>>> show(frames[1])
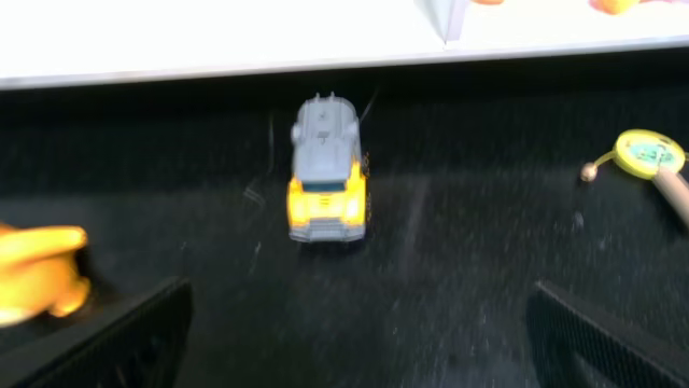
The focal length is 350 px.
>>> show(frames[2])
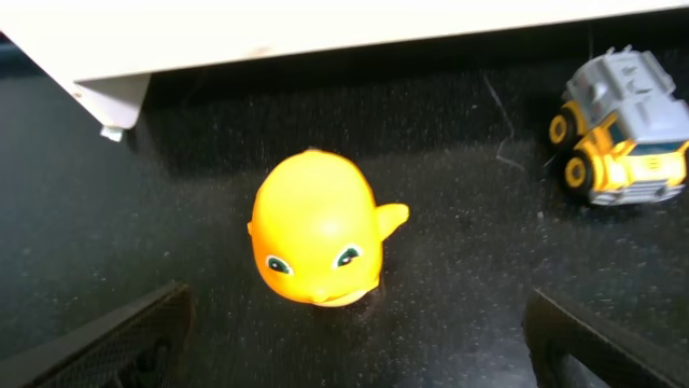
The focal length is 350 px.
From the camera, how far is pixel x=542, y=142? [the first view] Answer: 13.3 inches.
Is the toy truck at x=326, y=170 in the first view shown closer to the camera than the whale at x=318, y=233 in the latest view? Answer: No.
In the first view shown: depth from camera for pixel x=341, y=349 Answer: 9.3 inches.
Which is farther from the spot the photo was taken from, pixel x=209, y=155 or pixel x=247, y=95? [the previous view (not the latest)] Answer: Pixel x=247, y=95.
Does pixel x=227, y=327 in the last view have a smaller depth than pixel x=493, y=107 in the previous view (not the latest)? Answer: Yes.
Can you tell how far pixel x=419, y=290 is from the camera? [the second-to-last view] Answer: 10.2 inches.
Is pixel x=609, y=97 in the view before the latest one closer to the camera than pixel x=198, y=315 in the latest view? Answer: No.
